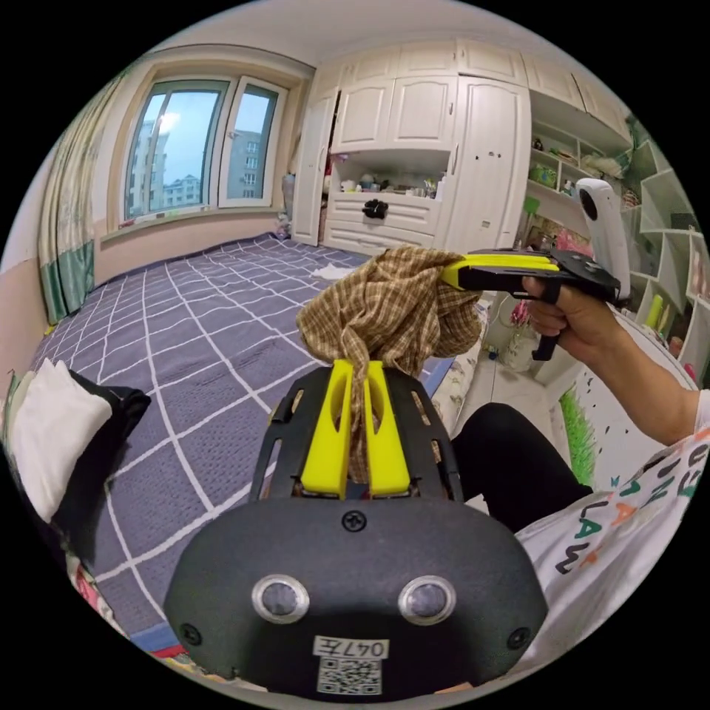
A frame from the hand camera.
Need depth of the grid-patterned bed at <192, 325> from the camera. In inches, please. ~20.7 inches
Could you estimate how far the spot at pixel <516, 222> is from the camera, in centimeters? ~79.6 centimeters
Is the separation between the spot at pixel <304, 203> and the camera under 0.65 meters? Nope
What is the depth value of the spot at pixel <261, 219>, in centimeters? ~158.6 centimeters
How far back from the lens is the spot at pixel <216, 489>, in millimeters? ~212 millimeters
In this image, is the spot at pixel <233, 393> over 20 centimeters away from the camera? Yep
